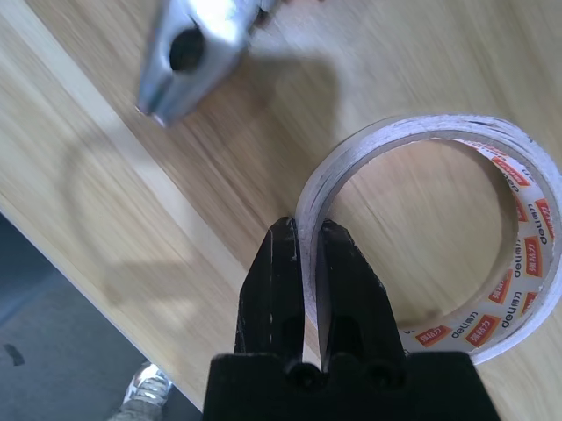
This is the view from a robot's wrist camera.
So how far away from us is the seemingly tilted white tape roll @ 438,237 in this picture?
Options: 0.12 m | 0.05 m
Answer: 0.12 m
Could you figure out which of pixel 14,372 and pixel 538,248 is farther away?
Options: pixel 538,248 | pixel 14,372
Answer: pixel 14,372
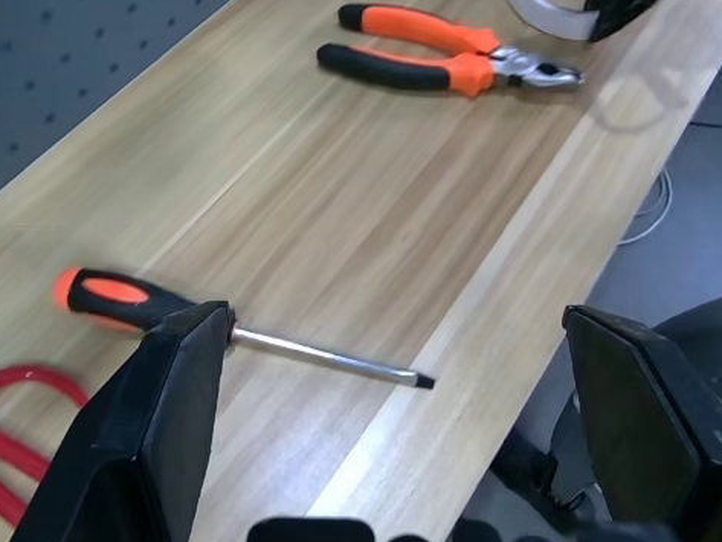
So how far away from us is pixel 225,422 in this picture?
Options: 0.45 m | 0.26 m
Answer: 0.26 m
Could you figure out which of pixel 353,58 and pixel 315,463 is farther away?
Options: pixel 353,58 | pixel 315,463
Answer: pixel 353,58
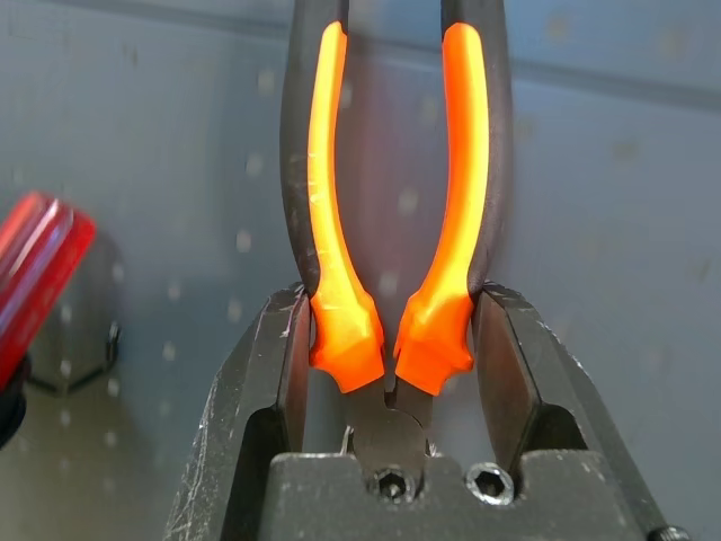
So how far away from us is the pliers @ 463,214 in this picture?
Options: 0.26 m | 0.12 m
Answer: 0.12 m
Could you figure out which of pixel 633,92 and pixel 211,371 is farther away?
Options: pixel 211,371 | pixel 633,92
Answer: pixel 211,371
